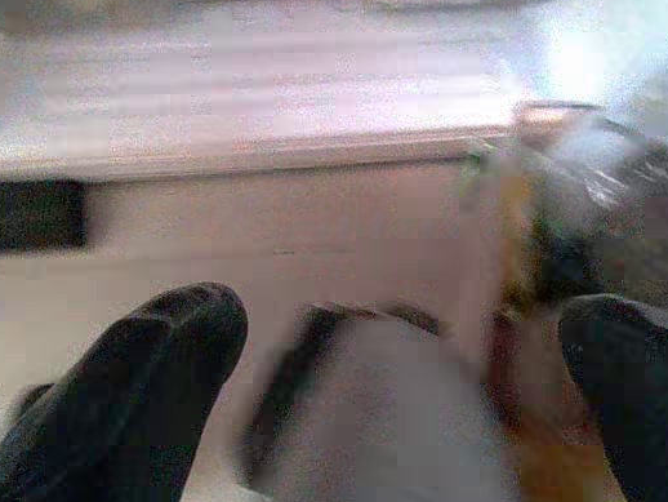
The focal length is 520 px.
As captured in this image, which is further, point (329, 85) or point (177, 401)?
point (329, 85)

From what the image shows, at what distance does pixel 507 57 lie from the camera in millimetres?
504

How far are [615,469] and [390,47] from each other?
0.480 meters

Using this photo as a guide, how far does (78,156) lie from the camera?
0.531m

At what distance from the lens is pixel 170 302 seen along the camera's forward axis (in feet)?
0.284

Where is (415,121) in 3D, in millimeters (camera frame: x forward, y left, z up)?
(510, -80, 127)

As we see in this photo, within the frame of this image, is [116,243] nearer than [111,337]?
No

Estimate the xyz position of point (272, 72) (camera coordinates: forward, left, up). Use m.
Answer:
(0.509, 0.060, 0.173)

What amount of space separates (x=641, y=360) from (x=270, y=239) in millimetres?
498

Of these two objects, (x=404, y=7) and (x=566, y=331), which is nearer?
(x=566, y=331)

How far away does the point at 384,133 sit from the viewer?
0.531 m

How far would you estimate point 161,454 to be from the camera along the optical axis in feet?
0.236

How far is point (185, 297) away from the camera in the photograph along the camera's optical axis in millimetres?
90

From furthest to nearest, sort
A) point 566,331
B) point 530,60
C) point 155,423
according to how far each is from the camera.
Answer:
point 530,60
point 566,331
point 155,423

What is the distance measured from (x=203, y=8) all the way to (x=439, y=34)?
0.230 m

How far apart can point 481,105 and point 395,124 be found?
0.277ft

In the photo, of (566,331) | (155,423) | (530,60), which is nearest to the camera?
(155,423)

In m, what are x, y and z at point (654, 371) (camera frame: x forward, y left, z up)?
(0.074, -0.047, -0.018)

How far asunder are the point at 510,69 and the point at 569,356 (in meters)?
0.464

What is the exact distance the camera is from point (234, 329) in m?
0.101

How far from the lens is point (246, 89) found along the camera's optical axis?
516 millimetres

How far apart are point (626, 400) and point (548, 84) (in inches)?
19.10

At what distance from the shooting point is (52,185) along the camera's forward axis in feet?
1.855
